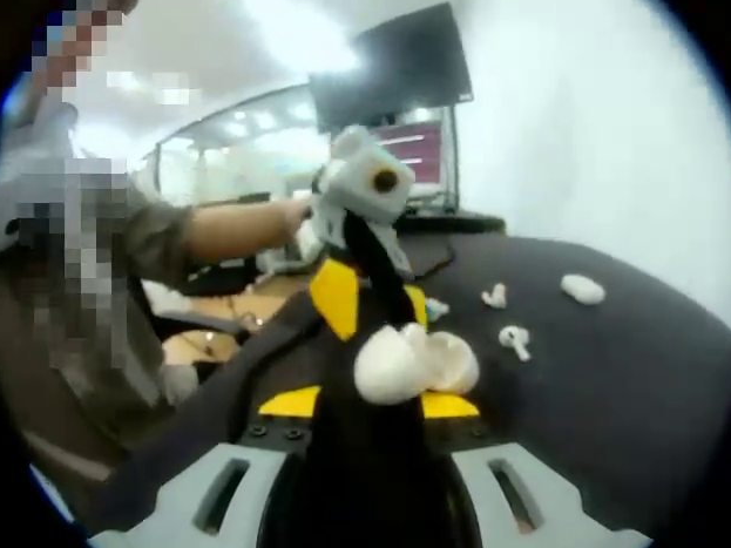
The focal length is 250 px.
Measured from the camera, point x=264, y=151 is 2.67 m away.
Point x=255, y=99 is at a depth of 2.40 m.
Of point x=359, y=435 and point x=182, y=117, the one sitting further away is point x=182, y=117.
Point x=223, y=105 sits 2.35 m from the camera.
